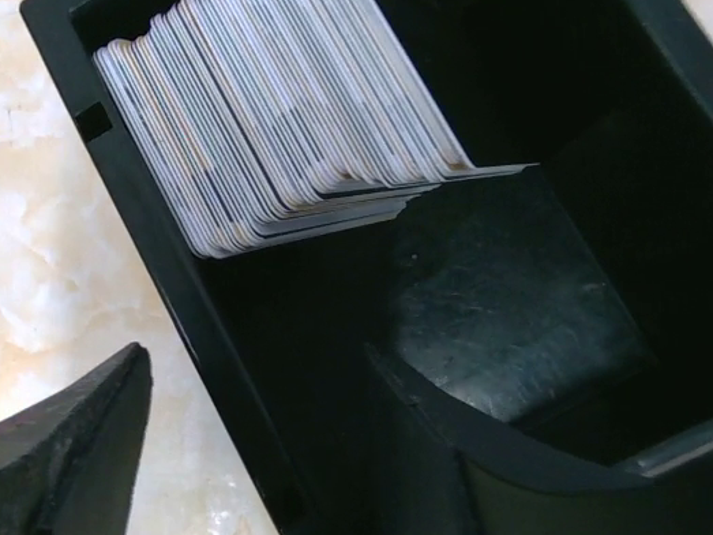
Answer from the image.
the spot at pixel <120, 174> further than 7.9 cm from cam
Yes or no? yes
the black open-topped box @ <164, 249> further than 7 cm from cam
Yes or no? yes
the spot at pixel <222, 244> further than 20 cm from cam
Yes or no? no
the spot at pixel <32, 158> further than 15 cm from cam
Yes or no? yes
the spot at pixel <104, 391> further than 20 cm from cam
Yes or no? no
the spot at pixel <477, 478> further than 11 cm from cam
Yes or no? no
